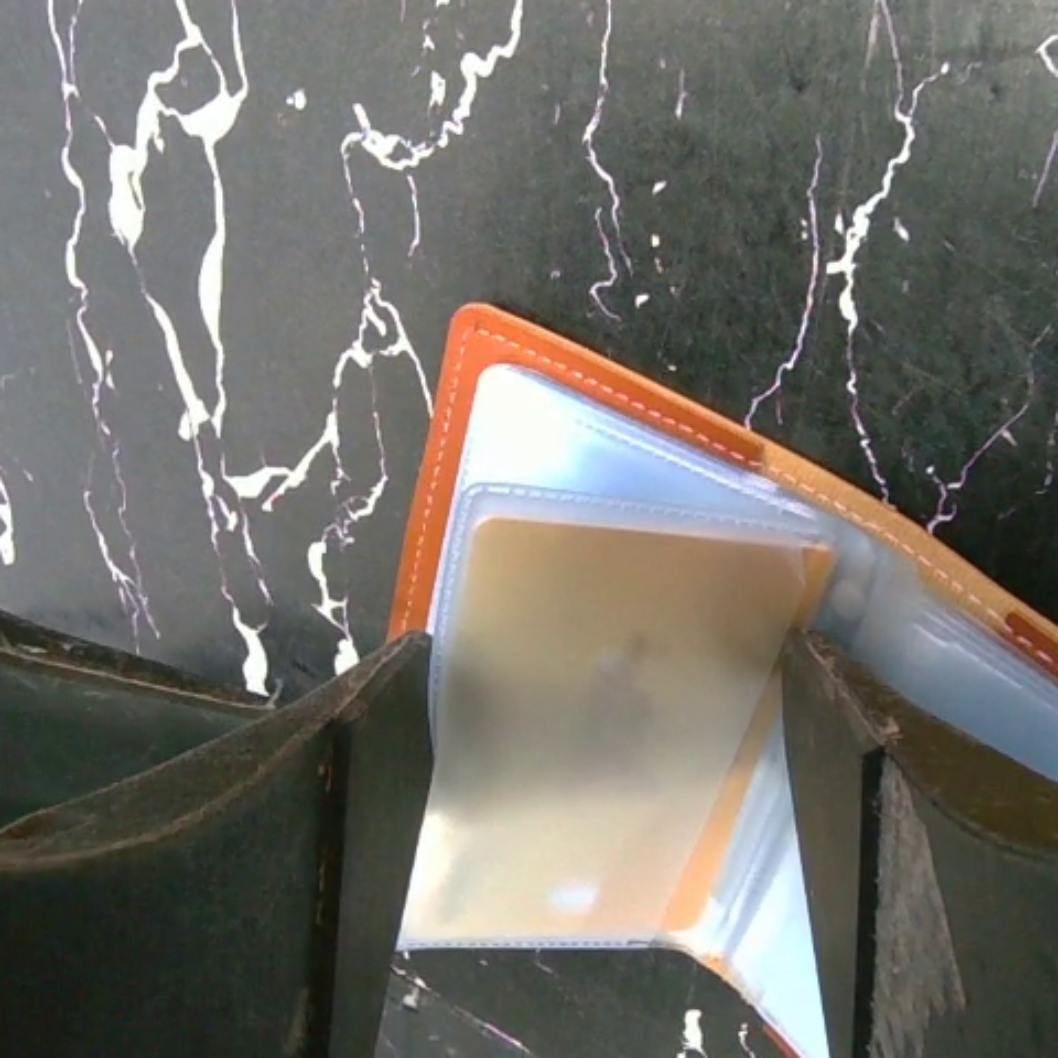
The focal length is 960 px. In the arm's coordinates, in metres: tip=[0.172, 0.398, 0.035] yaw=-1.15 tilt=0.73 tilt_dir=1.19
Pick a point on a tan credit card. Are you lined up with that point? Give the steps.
Tan credit card: at (611, 629)
Going straight down, the gripper lands at: (606, 651)
Gap right in the image ~ 0.006 m
Gap up in the image ~ 0.008 m
Image right, in the arm's axes = (cos(yaw), sin(yaw)) = (cos(-1.15), sin(-1.15)) = (0.408, -0.913)
Image up, in the arm's axes = (-sin(yaw), cos(yaw)) = (0.913, 0.408)
Move = gap right * image right + gap up * image up = 0.006 * (0.408, -0.913) + 0.008 * (0.913, 0.408) = (0.010, -0.002) m
New position = tip + move = (0.172, 0.398) + (0.010, -0.002) = (0.182, 0.396) m
Distance to move = sqrt(0.010**2 + (-0.002)**2) = 0.010 m
Lined up (within 0.02 m)? 0.010 < 0.02, so yes
